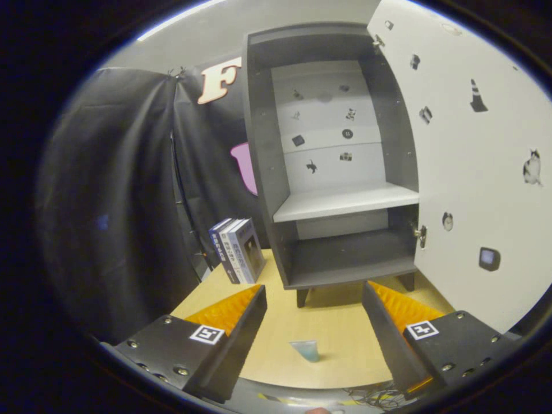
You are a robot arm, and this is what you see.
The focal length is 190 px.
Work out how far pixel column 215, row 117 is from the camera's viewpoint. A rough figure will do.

0.79 m

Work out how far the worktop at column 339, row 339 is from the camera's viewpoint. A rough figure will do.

0.33 m

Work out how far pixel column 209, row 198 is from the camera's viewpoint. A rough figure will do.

0.90 m

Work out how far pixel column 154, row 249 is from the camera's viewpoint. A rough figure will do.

0.77 m

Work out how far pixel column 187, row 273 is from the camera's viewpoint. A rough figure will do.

0.93 m

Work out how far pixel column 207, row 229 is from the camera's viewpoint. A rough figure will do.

0.94 m

